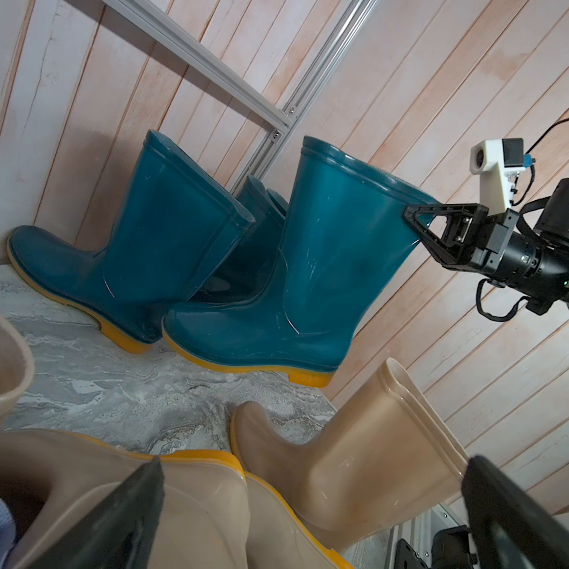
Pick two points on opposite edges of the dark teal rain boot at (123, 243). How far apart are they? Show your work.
Physical size ~ 26.0 cm
Edge pixels: (68, 304), (197, 165)
Size in pixels = sqrt((197 - 68)**2 + (304 - 165)**2) = 190 px
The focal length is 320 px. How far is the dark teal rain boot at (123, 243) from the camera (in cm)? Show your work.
Depth = focal length * physical size / size in pixels = 320 * 26.0 / 190 = 43.8 cm
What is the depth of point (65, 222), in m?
0.505
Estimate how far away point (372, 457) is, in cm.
38.0
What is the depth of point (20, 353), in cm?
13.6
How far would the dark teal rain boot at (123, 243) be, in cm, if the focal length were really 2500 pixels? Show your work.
Depth = focal length * physical size / size in pixels = 2500 * 26.0 / 190 = 342.1 cm
